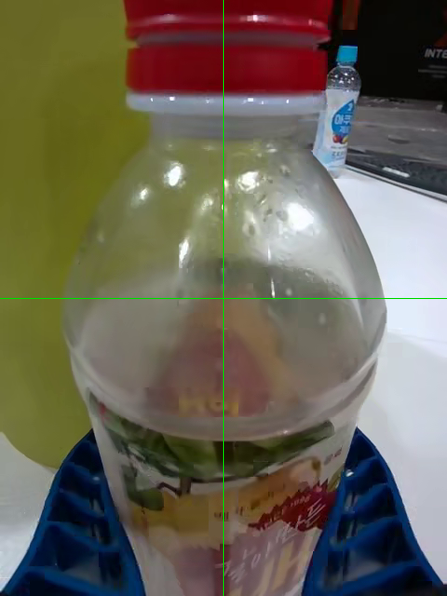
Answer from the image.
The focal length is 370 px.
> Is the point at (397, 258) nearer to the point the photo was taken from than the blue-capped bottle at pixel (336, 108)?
Yes
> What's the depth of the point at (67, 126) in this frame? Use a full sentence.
The camera sees the point at (67, 126) at a depth of 90 mm.
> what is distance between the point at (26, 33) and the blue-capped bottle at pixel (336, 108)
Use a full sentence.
The point at (26, 33) and the blue-capped bottle at pixel (336, 108) sit about 628 mm from each other.
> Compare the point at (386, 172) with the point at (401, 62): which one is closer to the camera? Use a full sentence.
Of the point at (386, 172) and the point at (401, 62), nearest the camera position is the point at (386, 172).
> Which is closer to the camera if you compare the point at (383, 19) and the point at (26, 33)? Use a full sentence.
Between the point at (383, 19) and the point at (26, 33), the one more in the foreground is the point at (26, 33).
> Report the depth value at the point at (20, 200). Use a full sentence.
Relative to the camera, the point at (20, 200) sits at a depth of 99 mm.
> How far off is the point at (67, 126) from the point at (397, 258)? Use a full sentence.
The point at (397, 258) and the point at (67, 126) are 413 mm apart.
